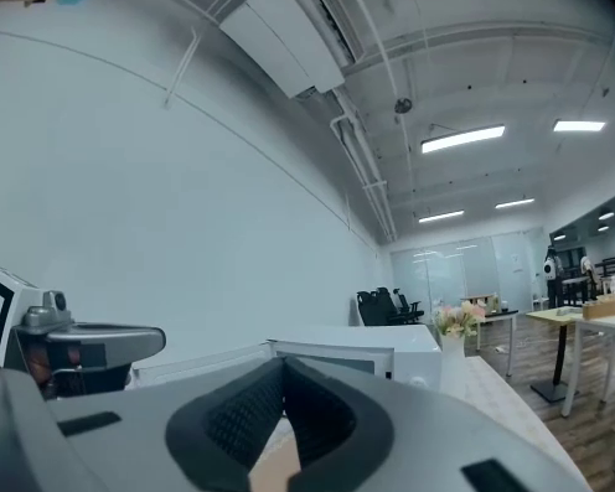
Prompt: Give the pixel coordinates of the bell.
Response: I can't spot any bell.

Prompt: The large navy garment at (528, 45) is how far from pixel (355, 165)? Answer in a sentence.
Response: I can't see the large navy garment here.

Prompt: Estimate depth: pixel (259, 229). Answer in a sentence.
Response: Pixel (259, 229) sits about 107 centimetres away.

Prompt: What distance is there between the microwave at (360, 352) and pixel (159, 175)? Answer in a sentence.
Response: It's about 91 centimetres.

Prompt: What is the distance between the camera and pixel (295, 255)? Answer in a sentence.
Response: It's about 136 centimetres away.

